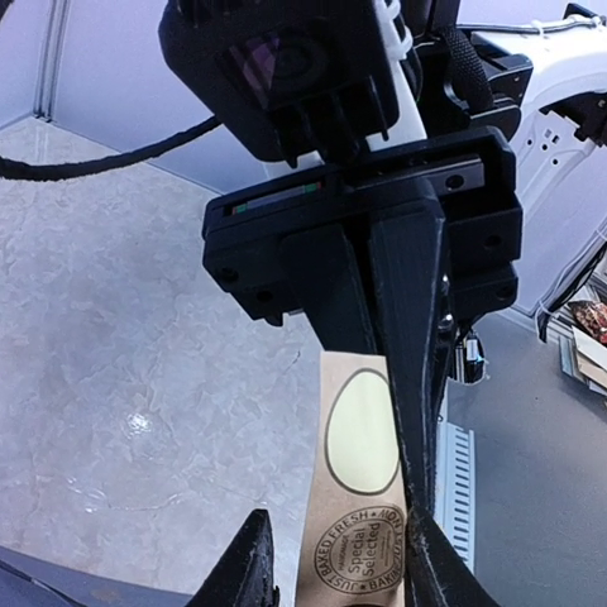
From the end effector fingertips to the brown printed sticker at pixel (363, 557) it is 0.01 m.
